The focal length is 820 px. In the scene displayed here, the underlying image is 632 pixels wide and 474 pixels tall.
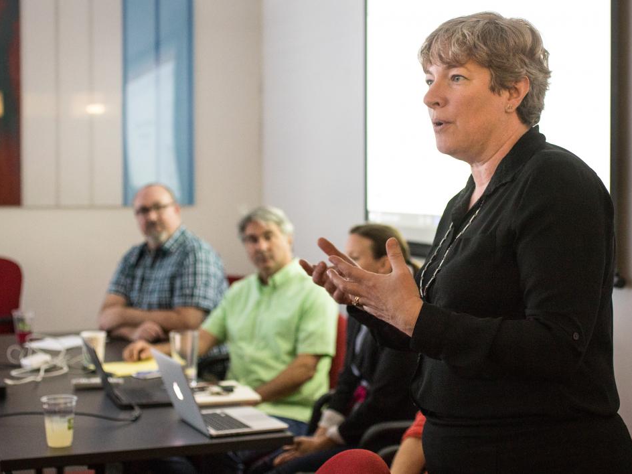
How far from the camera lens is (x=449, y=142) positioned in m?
1.55

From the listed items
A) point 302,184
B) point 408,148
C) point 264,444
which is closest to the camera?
point 264,444

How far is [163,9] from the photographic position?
5.52 meters

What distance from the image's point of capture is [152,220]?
417 cm

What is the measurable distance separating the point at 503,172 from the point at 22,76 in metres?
4.43

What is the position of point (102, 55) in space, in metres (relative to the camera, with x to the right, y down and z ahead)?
(-1.42, -1.21, 5.41)

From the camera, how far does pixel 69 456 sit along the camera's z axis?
1928mm

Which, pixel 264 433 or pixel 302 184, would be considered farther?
pixel 302 184

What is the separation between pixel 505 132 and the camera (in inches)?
61.0

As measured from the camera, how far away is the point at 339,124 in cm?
434

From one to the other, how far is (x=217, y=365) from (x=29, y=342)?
86cm

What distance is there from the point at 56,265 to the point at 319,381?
2.74m

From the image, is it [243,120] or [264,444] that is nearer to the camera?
[264,444]

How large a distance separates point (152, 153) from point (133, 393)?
3223 millimetres

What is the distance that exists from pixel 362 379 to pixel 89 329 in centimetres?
291

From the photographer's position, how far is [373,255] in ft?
9.15

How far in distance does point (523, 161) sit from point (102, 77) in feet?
14.5

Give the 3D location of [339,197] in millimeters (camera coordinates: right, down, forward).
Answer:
(126, -208, 4329)

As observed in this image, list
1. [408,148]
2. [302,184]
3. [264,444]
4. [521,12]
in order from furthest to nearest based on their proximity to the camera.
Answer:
[302,184]
[408,148]
[521,12]
[264,444]

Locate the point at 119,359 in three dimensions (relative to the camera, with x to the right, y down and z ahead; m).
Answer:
(-0.76, 0.48, 3.17)

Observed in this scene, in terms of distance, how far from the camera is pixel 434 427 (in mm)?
1528

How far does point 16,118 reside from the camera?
5216mm

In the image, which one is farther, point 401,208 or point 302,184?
point 302,184
